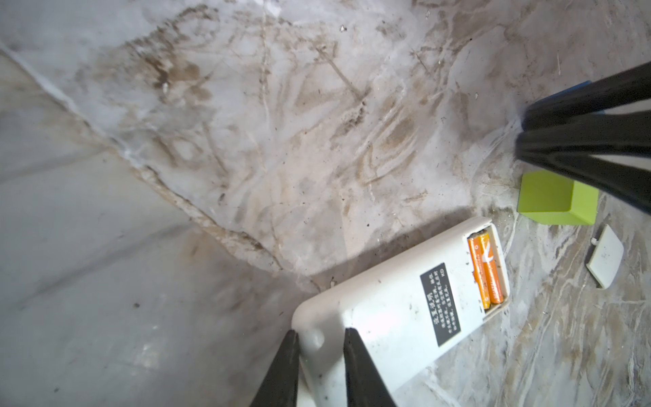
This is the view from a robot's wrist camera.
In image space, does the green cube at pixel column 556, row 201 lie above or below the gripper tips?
In the photo, the green cube at pixel column 556, row 201 is above the gripper tips.
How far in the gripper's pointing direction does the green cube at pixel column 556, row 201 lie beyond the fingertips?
About 7.5 centimetres along the axis.
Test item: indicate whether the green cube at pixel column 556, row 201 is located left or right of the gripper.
Easy: right.
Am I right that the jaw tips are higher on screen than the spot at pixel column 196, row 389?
Yes.
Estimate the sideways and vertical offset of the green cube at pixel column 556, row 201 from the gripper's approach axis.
The gripper should go 15.7 centimetres to the right and 2.7 centimetres up.
